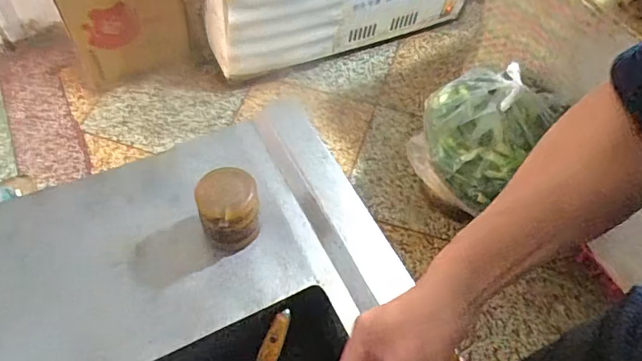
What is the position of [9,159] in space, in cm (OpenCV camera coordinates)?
(-98.9, -6.5, 149.5)

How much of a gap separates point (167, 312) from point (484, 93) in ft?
2.944

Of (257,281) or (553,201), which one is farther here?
(257,281)

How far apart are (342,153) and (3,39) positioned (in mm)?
1310

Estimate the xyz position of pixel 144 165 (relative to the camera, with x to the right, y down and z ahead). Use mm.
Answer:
(-247, -21, 666)

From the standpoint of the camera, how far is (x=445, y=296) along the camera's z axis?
0.408 metres

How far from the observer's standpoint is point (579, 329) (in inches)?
24.60

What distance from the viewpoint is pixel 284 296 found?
57.5 centimetres

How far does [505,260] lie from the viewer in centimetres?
41.0

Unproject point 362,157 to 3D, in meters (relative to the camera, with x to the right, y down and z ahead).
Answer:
(0.142, -0.080, 1.674)

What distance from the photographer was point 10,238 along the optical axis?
1.886ft

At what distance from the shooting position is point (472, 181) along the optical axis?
1.230m

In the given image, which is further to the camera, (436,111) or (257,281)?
(436,111)

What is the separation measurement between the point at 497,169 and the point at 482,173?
1.68 inches

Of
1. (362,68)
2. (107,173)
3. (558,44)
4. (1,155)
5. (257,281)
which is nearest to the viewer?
(257,281)

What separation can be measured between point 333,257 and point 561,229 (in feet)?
0.884

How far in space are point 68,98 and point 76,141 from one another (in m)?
0.178

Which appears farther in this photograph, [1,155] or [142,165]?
[1,155]

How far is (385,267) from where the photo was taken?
23.68 inches

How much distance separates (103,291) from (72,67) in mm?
1302

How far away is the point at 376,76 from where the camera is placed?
1888 mm

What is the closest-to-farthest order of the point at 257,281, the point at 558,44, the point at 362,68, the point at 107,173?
the point at 257,281, the point at 107,173, the point at 558,44, the point at 362,68

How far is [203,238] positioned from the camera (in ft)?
1.965
